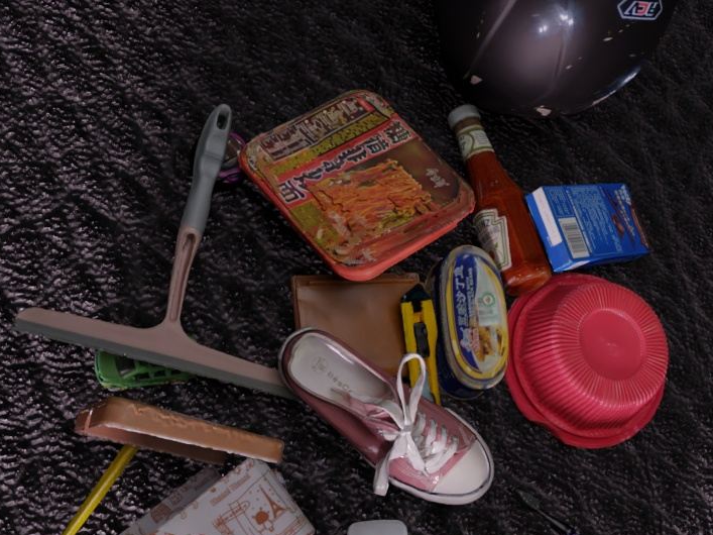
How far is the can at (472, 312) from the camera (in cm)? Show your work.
Opposite edges: (459, 245), (479, 395)
Physical span ≈ 15.0 cm
Span in pixels = √((479 - 459)² + (395 - 245)²) = 151 px
Focal length ≈ 930 px
Depth = focal length × physical span / span in pixels = 930 × 15.0 / 151 = 92.4 cm
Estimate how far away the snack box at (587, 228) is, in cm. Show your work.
Opposite edges: (541, 241), (634, 207)
Physical span ≈ 10.5 cm
Span in pixels = √((634 - 541)² + (241 - 207)²) = 99 px
Depth = focal length × physical span / span in pixels = 930 × 10.5 / 99 = 98.6 cm
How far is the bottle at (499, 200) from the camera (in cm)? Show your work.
Opposite edges: (458, 106), (529, 291)
Physical span ≈ 20.6 cm
Span in pixels = √((529 - 458)² + (291 - 106)²) = 198 px
Depth = focal length × physical span / span in pixels = 930 × 20.6 / 198 = 96.8 cm
